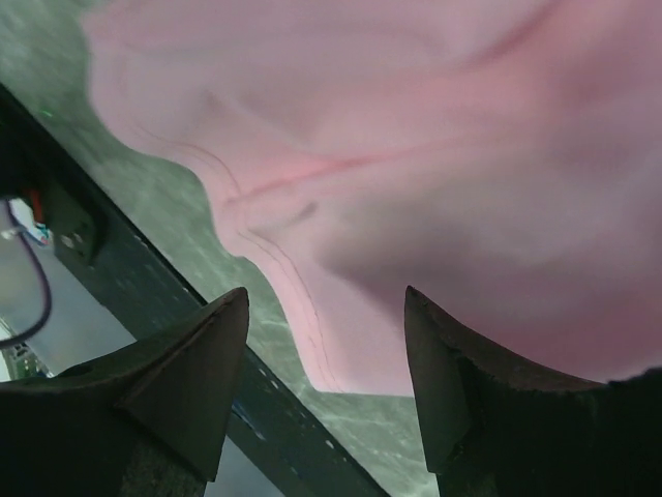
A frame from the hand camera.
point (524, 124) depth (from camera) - 11cm
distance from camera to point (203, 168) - 20cm
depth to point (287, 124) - 16cm
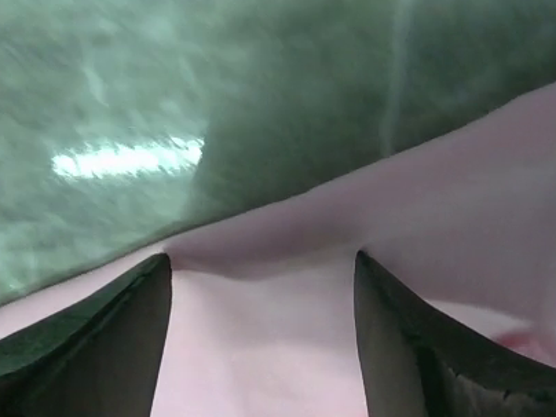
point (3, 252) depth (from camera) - 17cm
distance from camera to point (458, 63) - 12cm
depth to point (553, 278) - 14cm
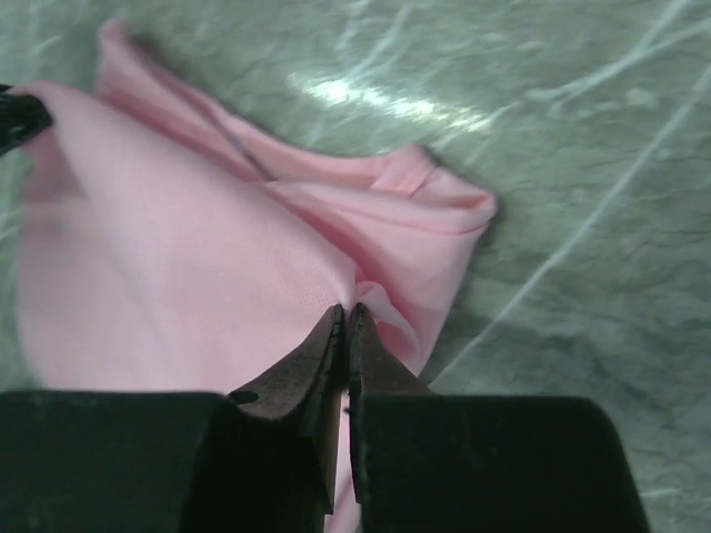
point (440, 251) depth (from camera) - 16cm
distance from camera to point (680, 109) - 13cm
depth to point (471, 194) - 16cm
